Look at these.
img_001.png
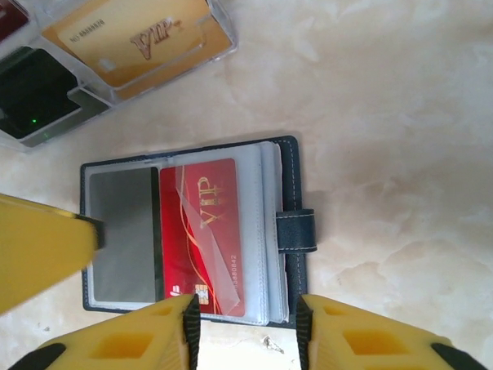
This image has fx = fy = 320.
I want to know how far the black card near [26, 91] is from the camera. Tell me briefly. Depth: 211 millimetres.
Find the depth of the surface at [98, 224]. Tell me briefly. I'd say 170 millimetres.
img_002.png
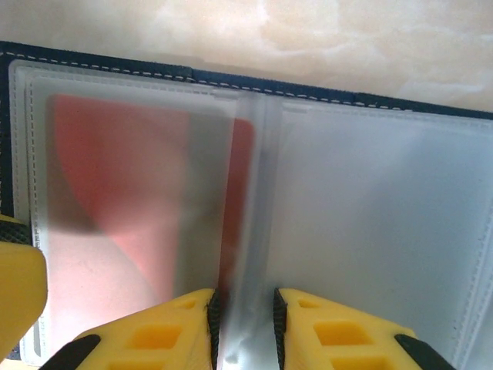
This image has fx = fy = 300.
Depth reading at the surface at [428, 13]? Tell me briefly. About 77 millimetres.
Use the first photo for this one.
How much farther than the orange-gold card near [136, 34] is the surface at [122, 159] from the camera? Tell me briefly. Looks like 30 millimetres.
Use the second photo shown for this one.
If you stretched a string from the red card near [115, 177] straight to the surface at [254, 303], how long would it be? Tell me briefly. Roughly 54 millimetres in a straight line.
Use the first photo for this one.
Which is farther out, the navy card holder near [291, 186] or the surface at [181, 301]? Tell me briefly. The farther one is the navy card holder near [291, 186].
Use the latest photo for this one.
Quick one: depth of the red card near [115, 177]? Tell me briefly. About 85 millimetres from the camera.
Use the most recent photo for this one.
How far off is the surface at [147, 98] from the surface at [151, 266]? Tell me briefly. Around 48 millimetres.
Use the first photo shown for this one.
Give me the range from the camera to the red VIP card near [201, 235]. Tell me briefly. Close to 183 millimetres.
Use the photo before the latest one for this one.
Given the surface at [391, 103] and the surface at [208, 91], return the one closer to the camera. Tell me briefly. Pretty sure it's the surface at [391, 103].
